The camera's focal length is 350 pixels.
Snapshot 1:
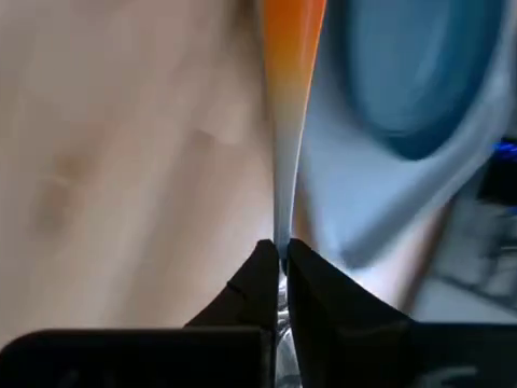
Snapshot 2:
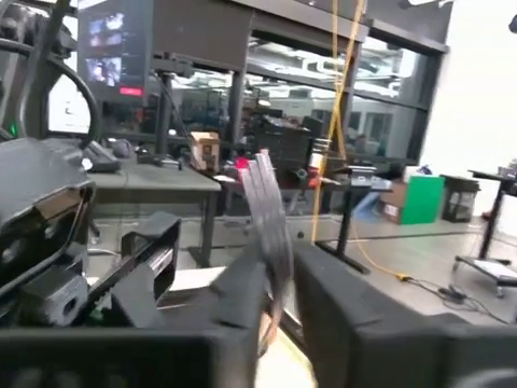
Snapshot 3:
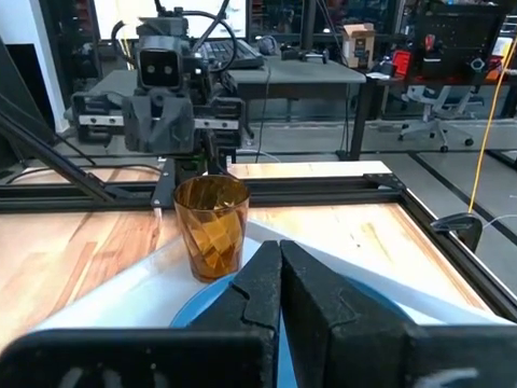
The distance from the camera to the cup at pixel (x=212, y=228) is 38.4 cm.
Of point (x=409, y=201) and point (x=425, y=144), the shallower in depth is point (x=409, y=201).
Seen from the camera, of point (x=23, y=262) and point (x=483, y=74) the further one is point (x=483, y=74).
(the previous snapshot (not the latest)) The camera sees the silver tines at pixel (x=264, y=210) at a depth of 10.4 cm.
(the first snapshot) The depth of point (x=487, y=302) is 242.6 cm.
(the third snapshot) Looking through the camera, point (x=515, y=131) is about 345.5 cm away.
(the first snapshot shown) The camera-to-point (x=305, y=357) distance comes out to 7.8 cm.
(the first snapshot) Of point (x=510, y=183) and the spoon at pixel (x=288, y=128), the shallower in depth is the spoon at pixel (x=288, y=128).
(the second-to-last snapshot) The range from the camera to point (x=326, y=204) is 450.8 cm.
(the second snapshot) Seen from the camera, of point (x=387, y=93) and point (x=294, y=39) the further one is point (x=387, y=93).
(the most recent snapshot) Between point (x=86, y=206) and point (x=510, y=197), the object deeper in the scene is point (x=510, y=197).
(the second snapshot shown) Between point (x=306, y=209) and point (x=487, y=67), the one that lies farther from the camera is point (x=487, y=67).
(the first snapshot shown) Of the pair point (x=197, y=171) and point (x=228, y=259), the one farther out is point (x=228, y=259).
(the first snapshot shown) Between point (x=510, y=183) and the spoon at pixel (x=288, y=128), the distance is 288.8 cm.
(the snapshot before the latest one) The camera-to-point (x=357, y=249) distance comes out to 359.0 cm.
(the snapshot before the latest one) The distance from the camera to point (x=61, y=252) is 14.8 cm.
